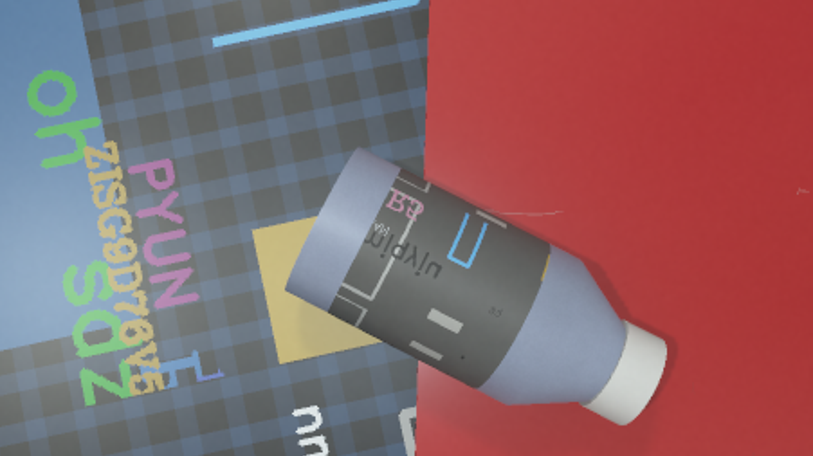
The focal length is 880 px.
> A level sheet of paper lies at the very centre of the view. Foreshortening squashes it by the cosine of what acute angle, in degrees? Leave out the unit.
6
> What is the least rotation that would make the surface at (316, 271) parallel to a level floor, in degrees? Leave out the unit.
39
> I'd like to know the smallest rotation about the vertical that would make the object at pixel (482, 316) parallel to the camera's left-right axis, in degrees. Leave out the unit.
27
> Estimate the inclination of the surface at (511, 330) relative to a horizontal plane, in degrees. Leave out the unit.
12
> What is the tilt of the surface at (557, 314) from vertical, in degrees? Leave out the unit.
79
